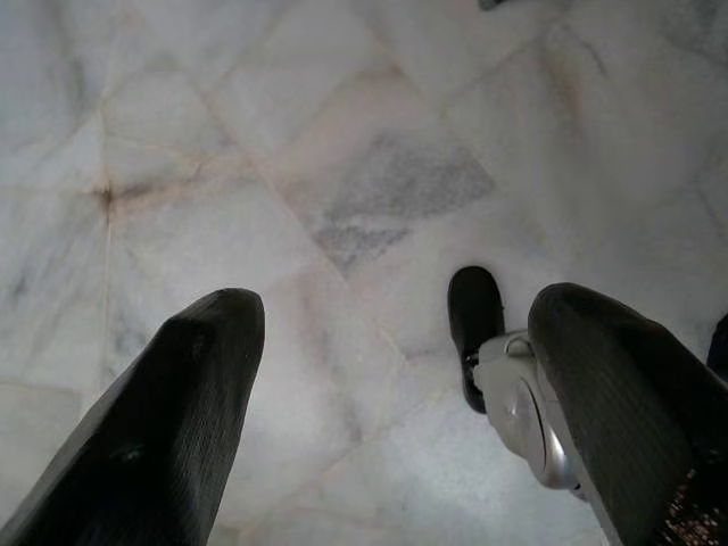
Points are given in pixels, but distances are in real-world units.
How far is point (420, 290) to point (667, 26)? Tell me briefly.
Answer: It's about 0.500 m.
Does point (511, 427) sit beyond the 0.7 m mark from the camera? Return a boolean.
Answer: false
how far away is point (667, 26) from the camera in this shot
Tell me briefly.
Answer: About 0.629 m from the camera.
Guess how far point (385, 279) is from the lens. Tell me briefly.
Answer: Point (385, 279) sits about 0.677 m away.
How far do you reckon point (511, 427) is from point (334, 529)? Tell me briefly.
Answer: Best guess: 0.457 m.
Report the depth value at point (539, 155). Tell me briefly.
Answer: Depth: 0.649 m.
